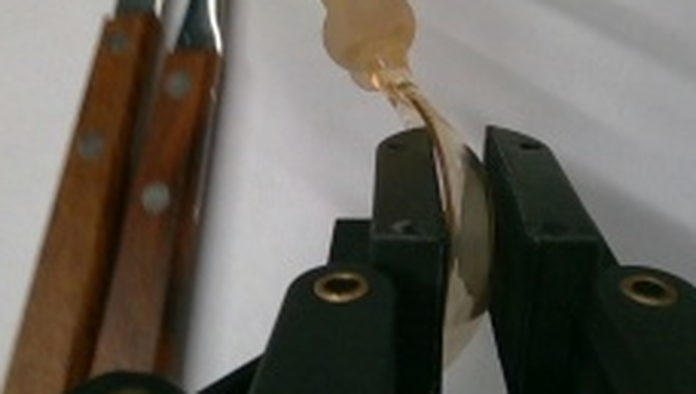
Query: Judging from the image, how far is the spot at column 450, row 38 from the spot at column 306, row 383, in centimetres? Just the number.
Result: 10.7
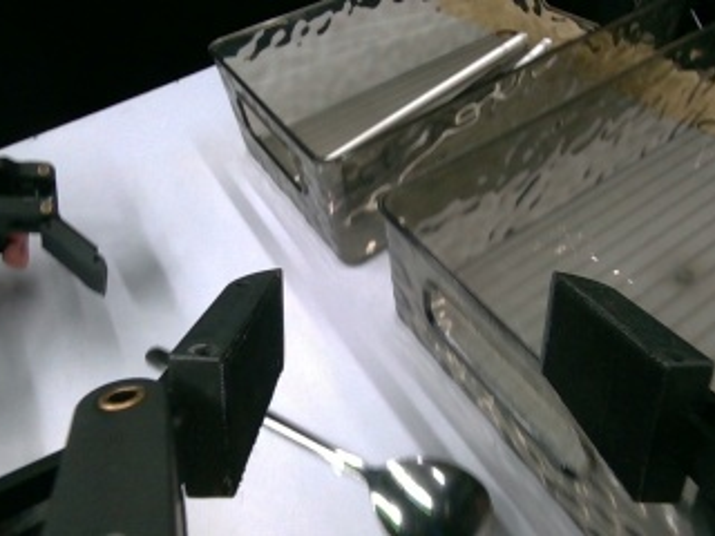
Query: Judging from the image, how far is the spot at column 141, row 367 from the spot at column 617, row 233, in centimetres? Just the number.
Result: 26.5
